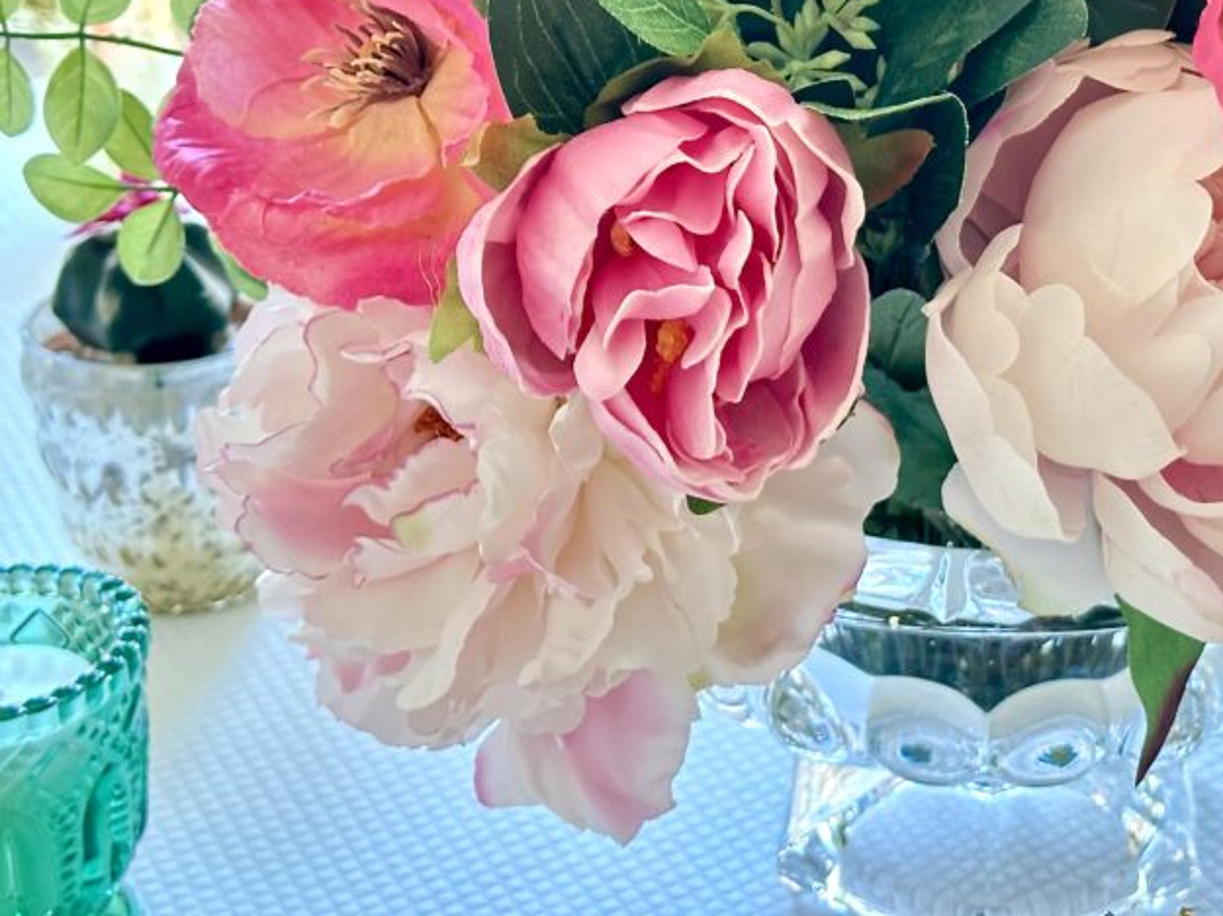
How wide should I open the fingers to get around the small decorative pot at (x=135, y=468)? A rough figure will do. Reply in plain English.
Probably around 6 centimetres.
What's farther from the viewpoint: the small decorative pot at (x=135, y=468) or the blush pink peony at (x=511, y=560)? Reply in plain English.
The small decorative pot is farther.
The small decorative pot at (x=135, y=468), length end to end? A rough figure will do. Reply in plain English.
My estimate is 9 centimetres.
